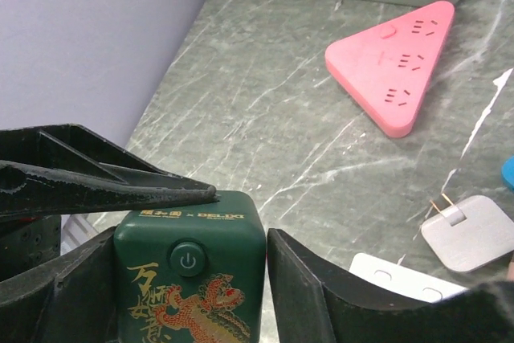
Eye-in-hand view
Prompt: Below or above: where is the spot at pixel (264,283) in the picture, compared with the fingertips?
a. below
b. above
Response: a. below

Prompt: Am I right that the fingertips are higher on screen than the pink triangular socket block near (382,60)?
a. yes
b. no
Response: b. no

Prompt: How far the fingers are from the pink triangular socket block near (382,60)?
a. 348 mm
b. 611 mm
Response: a. 348 mm

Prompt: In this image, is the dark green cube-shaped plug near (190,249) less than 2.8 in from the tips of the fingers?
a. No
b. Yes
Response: b. Yes

